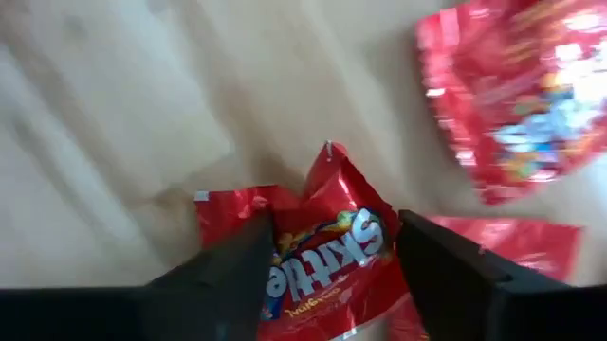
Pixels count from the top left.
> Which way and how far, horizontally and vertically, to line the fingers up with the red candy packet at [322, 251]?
Left: 0.7 cm, down: 0.0 cm
